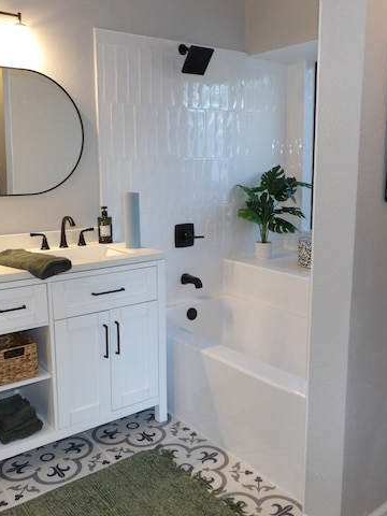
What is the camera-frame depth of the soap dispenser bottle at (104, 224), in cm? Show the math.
Edges: (104, 205), (105, 243)
Real size across the line of sight ~ 20.2 cm
Apparent size = sqrt((105 - 104)**2 + (243 - 205)**2) = 38 px
Focal length ~ 520 px
Depth = focal length * real size / apparent size = 520 * 20.2 / 38 = 276.4 cm
